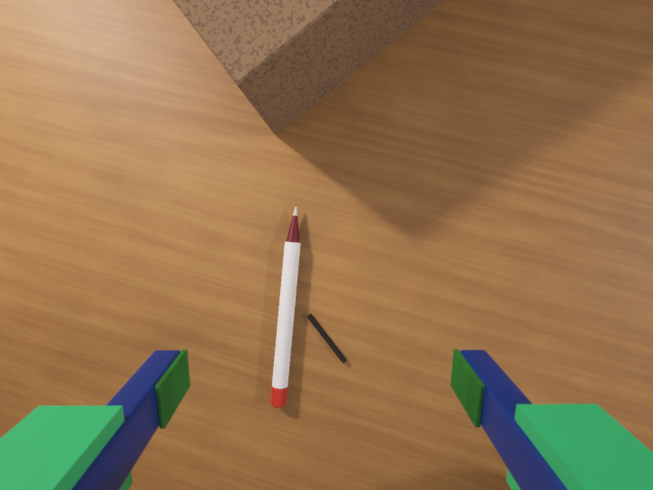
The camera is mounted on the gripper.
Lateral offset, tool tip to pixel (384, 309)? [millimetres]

36 mm right or so.

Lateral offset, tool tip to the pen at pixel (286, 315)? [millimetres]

20 mm left or so.

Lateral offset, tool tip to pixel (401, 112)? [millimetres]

46 mm right or so.

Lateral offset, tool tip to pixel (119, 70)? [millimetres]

124 mm left or so.

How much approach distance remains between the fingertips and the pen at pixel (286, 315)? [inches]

Looks like 3.1 in.

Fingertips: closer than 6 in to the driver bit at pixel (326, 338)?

Yes

